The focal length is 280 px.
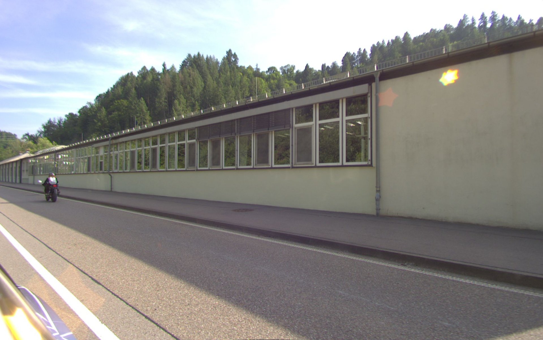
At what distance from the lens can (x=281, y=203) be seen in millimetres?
10679

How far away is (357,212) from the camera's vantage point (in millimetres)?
8726

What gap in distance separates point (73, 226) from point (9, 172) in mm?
68751

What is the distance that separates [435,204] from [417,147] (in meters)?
1.51

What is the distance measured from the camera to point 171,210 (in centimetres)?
1018

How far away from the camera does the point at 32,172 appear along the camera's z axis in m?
41.8

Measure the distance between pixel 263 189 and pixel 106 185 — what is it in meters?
16.9

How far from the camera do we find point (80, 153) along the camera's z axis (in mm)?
26825

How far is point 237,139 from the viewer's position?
13.7m

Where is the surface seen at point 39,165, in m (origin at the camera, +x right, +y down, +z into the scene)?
(-31.05, -0.51, 38.52)

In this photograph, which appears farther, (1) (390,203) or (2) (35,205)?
(2) (35,205)

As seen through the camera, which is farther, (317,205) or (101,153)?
(101,153)

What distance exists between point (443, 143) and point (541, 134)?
70.7 inches

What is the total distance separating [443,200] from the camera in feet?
23.5

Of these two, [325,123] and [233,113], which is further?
[233,113]

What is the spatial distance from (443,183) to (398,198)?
1170mm

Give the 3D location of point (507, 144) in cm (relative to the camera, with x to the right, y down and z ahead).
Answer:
(543, -54, 639)

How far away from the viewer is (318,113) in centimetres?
964

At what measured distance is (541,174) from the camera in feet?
19.7

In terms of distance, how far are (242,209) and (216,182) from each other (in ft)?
11.5

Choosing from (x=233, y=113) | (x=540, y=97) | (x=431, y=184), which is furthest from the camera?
(x=233, y=113)

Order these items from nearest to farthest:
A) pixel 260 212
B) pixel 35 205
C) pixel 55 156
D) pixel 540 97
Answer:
pixel 540 97
pixel 260 212
pixel 35 205
pixel 55 156

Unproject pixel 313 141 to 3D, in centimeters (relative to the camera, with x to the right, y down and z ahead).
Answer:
(159, -91, 974)
